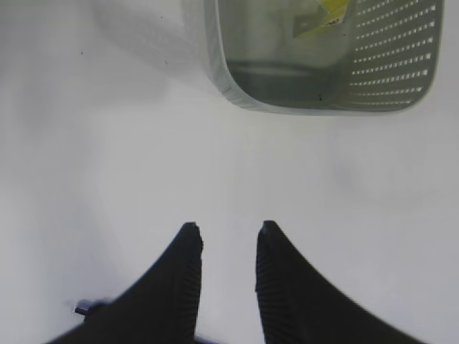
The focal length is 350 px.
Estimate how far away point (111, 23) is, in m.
0.277
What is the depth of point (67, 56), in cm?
27.1
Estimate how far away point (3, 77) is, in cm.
26.2
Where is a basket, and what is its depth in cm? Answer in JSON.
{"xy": [237, 87], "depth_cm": 21.1}
